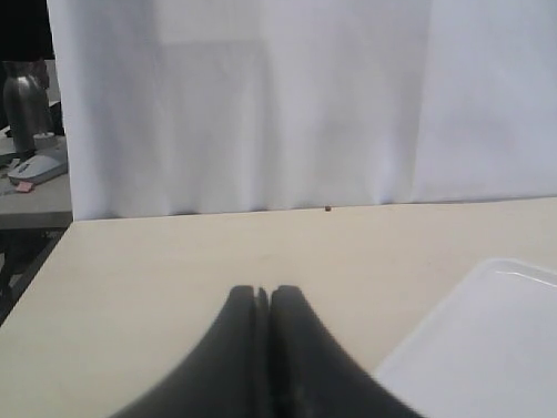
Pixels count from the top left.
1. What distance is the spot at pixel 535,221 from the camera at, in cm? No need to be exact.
63
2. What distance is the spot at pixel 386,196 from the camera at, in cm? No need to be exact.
70
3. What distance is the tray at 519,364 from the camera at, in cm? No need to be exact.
42
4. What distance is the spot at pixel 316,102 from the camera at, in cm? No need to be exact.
64
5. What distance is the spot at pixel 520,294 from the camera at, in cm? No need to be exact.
50
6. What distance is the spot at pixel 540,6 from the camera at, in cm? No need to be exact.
60
